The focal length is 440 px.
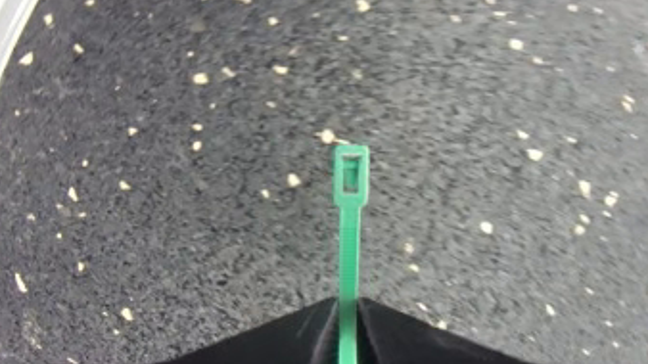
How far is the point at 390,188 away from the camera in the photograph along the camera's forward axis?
0.174m

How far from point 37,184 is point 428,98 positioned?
0.177 meters

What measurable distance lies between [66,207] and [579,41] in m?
0.249

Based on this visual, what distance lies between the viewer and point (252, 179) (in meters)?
0.172

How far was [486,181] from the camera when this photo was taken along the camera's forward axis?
0.175 meters

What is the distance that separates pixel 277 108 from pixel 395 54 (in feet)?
0.175

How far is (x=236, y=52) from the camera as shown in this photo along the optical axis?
6.72 inches

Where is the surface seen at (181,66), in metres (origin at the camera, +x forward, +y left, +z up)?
(0.170, 0.059, 0.048)

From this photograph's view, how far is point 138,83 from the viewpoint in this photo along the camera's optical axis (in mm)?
169

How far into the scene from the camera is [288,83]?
172mm

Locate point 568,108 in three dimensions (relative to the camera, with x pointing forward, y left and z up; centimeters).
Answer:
(17.6, -11.1, 3.5)

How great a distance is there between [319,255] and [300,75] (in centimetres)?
7.3

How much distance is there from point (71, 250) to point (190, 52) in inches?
3.97

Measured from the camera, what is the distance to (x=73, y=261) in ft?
0.557

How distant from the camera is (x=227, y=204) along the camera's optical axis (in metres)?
0.172

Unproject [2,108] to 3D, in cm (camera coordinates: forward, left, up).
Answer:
(16.6, 15.5, 3.6)

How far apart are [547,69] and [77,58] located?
212mm

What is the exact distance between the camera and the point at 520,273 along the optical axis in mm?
177
